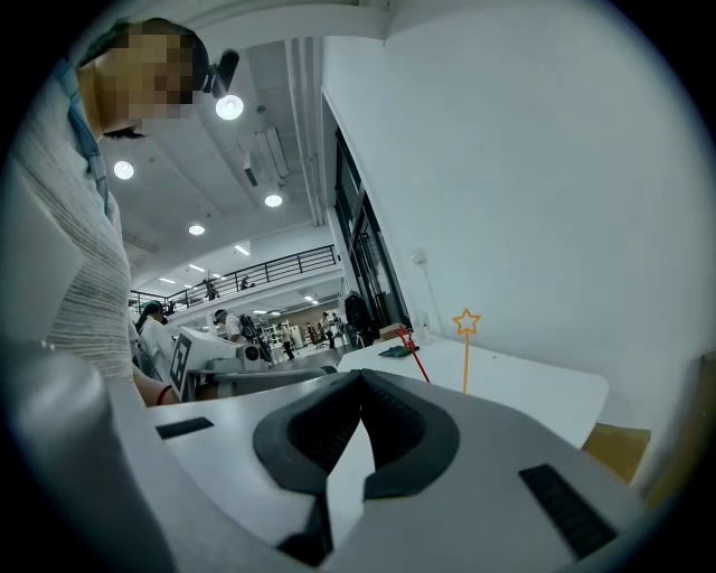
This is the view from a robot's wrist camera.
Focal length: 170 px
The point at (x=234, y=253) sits 4.90 metres from the camera.
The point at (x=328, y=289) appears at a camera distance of 5.69 metres.
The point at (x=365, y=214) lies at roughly 2.58 metres from the camera.
